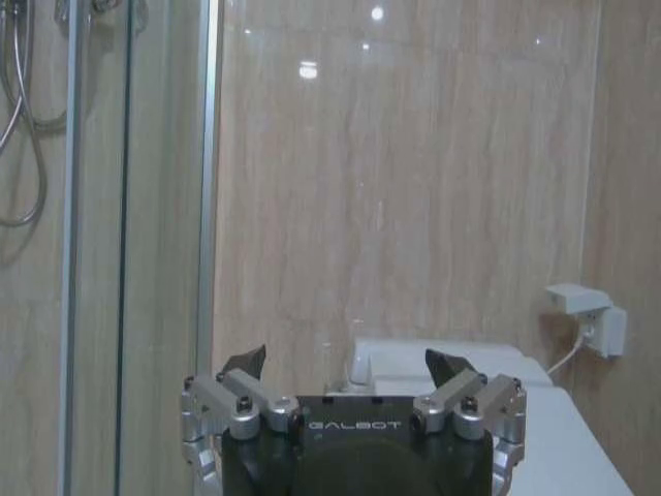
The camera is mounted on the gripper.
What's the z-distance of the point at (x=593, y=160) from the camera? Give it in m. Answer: about 0.993 m
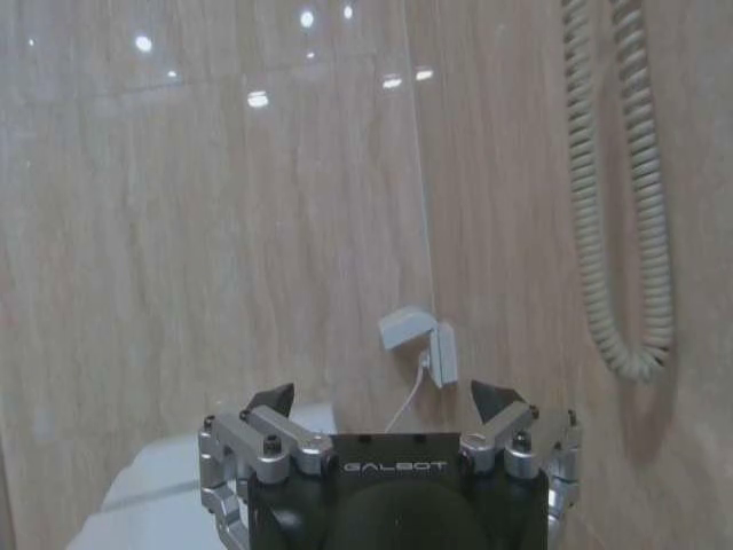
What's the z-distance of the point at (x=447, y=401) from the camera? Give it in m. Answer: about 0.914 m
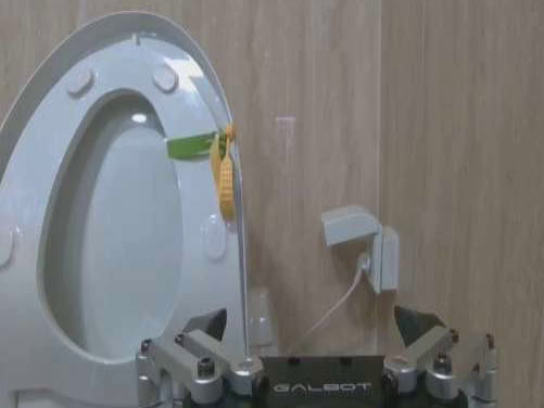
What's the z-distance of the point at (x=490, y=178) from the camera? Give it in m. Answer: about 0.452 m
